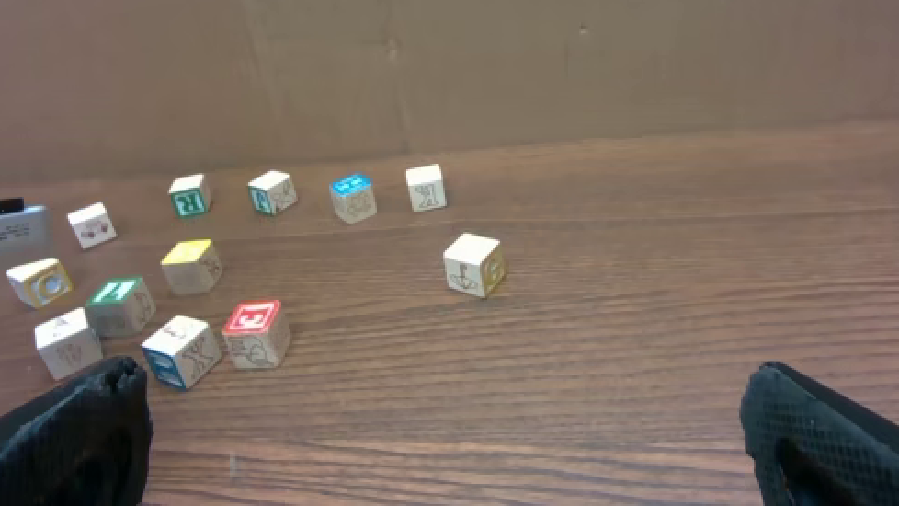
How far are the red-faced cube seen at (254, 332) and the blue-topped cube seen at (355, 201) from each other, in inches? 7.1 inches
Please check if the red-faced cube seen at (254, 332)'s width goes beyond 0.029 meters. yes
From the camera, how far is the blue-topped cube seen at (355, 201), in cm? 52.6 centimeters
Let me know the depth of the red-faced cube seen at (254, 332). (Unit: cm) 36.4 centimeters
